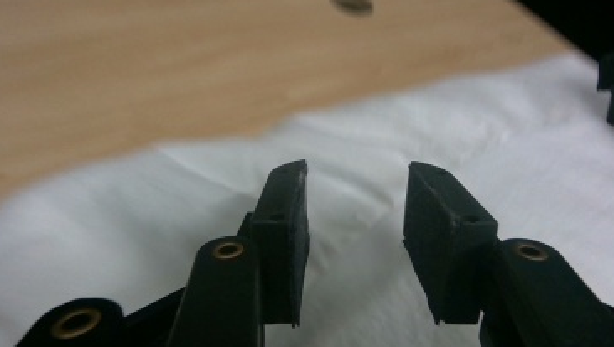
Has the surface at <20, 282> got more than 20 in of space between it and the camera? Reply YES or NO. NO
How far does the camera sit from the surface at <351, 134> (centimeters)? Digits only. 25.7
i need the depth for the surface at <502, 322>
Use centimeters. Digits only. 6.6
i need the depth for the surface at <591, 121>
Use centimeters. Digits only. 33.9
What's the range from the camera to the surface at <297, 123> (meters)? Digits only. 0.257
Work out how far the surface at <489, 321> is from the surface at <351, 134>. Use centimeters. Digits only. 19.5
